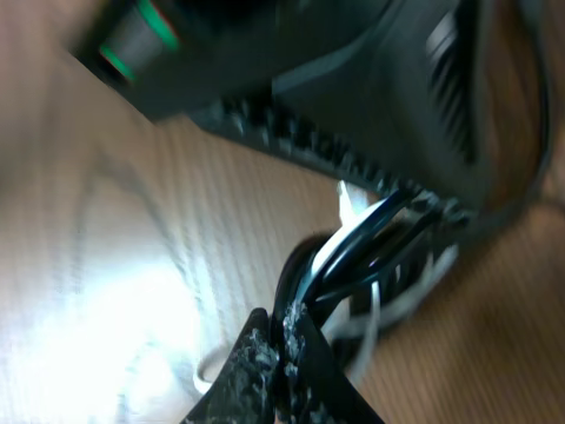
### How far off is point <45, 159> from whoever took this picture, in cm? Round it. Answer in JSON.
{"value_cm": 25}

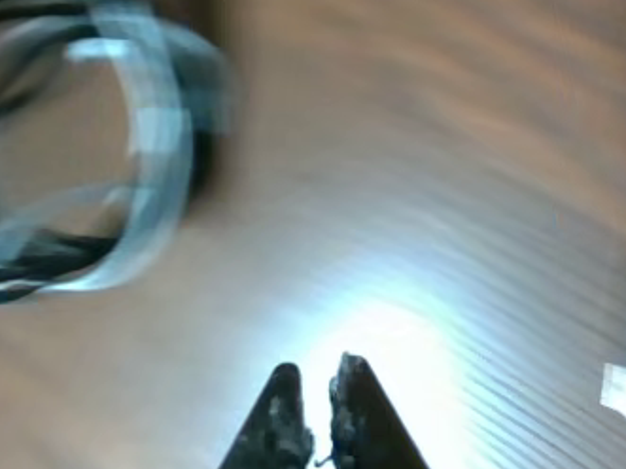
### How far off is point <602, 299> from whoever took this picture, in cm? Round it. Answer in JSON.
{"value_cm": 17}

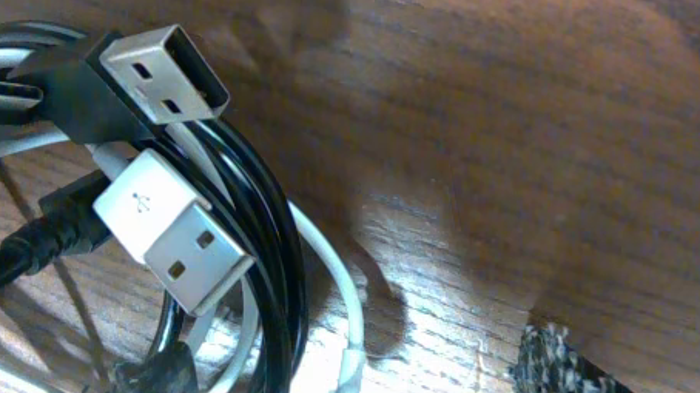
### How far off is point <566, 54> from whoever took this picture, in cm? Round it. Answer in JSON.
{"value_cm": 8}

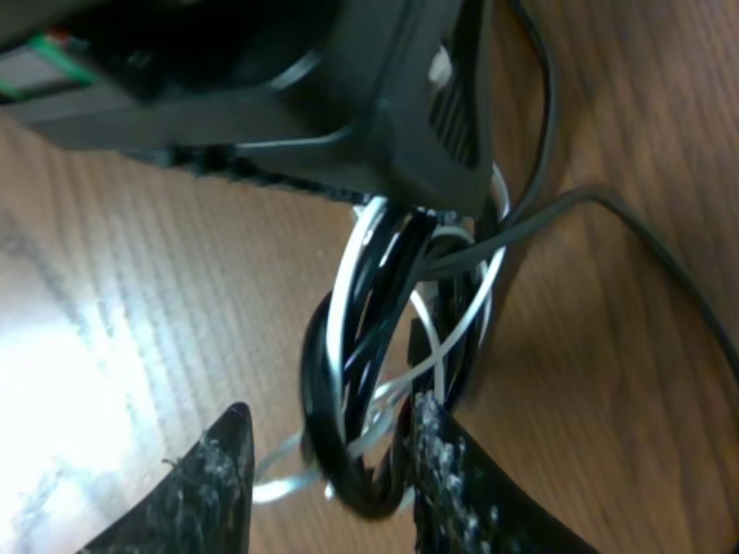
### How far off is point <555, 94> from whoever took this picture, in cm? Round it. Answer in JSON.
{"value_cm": 21}

